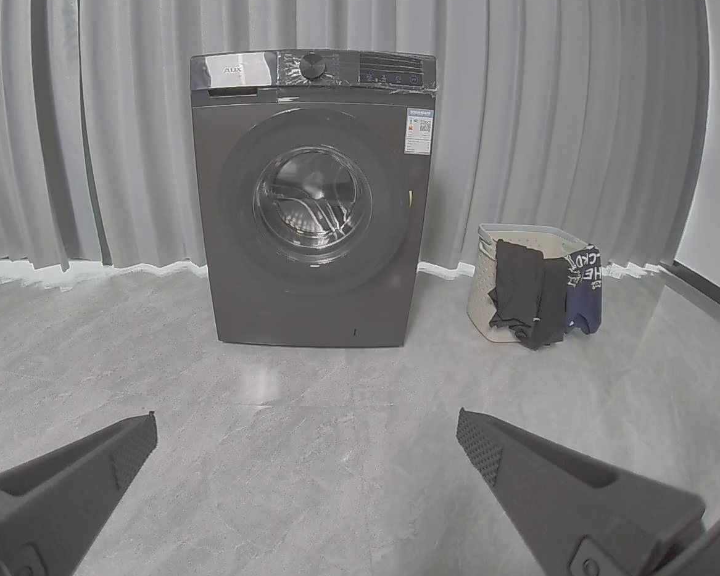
From where the camera stands, is the cream laundry basket at (510, 233) or the black garment at (523, 291) closer? Answer: black garment
From where the camera stands, is the dark grey washing machine at (310, 196) or the navy printed shirt at (587, 283) closer? Answer: dark grey washing machine
From where the camera stands, is pixel (391, 36) or pixel (559, 124) closer? Answer: pixel (391, 36)
From where the camera stands, is pixel (208, 78) or pixel (472, 305) closer? Answer: pixel (208, 78)
From where the camera stands, is pixel (169, 316) or pixel (465, 200) closer? Answer: pixel (169, 316)
Any idea how far the cream laundry basket at (510, 233) is from the black garment at (523, 291) (m)? Answer: 0.324
